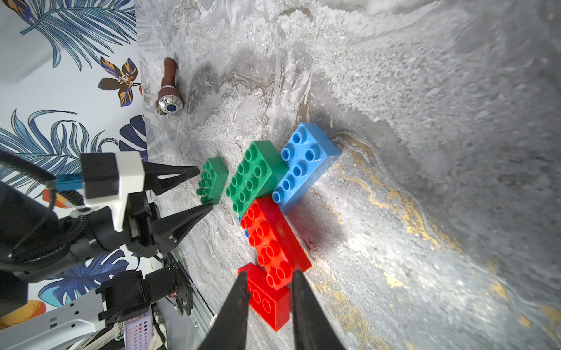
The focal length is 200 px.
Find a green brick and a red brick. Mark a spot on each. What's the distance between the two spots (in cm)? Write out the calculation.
Green brick: at (255, 178), depth ≈ 15.8 cm
Red brick: at (275, 242), depth ≈ 14.7 cm
Offset across the image ≈ 4.7 cm
Depth offset = 15.8 − 14.7 = 1.1 cm
Total distance = √(offset across the image² + depth offset²) = √(4.7² + 1.1²) = 4.8 cm
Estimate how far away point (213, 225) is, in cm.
31.4
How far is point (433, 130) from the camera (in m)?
0.105
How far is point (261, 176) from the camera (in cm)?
14.8
